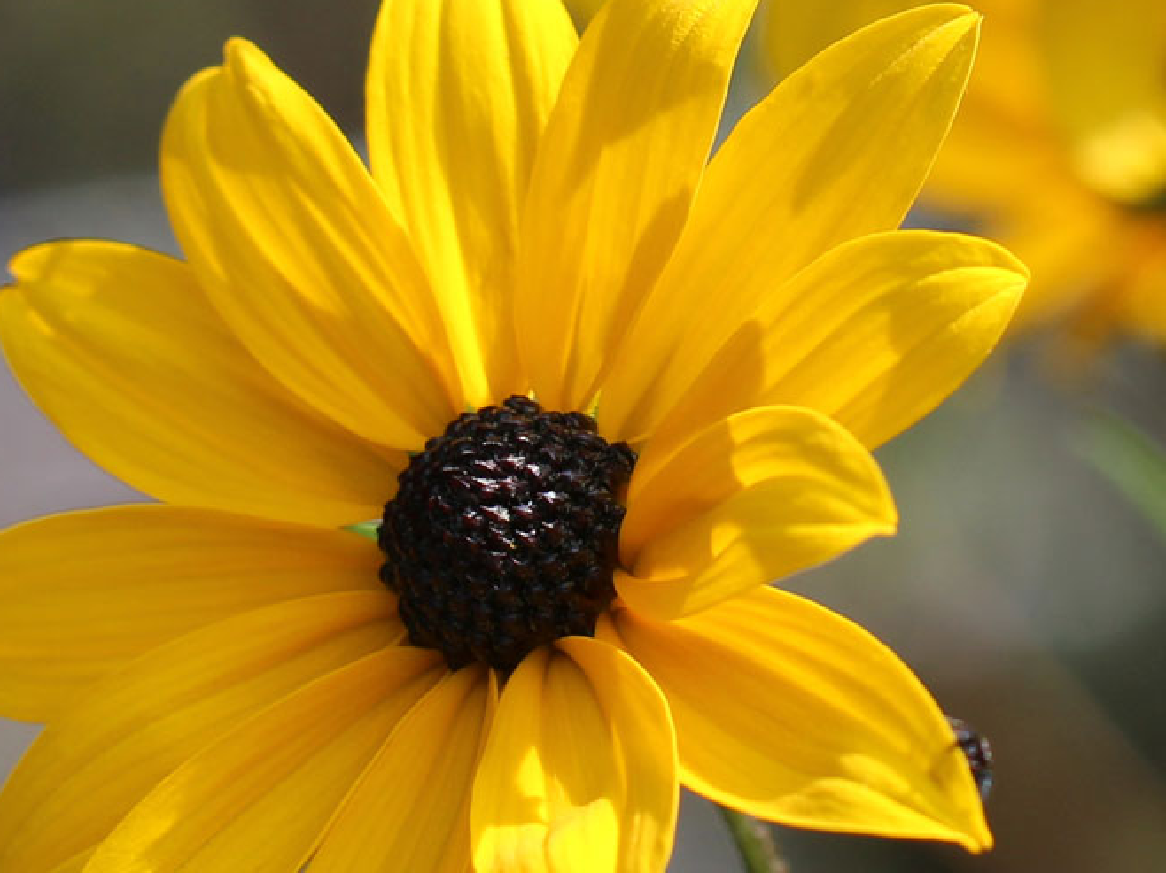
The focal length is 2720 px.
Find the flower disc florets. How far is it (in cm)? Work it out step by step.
Pixel: (507, 532)
Edge pixels: (433, 645), (582, 415)
Apparent span = √((582 - 433)² + (645 - 415)²) = 274 px
Actual span ≈ 1.5 cm
Depth = focal length · actual span / apparent span = 2720 · 1.5 / 274 = 14.9 cm
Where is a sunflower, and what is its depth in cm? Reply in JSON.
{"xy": [465, 525], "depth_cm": 15.0}
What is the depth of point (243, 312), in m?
0.150
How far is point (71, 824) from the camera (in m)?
0.149
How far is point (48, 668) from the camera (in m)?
0.155
